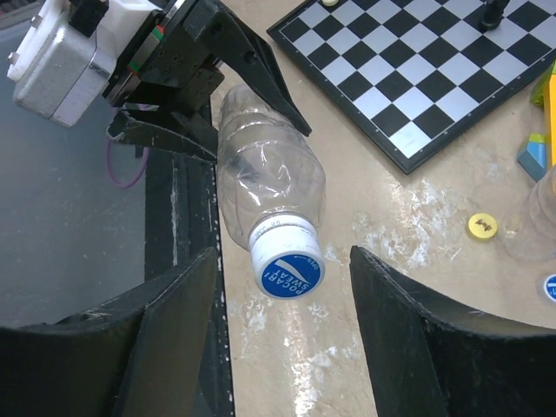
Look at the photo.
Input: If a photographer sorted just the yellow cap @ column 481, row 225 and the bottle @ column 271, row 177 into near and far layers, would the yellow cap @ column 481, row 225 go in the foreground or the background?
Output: the background
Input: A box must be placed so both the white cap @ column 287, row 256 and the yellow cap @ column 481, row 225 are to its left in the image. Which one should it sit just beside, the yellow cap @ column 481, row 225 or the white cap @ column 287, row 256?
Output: the yellow cap
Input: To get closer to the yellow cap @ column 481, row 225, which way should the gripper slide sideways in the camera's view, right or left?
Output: right
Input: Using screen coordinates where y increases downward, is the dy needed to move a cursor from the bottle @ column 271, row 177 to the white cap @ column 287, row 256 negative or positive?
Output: positive
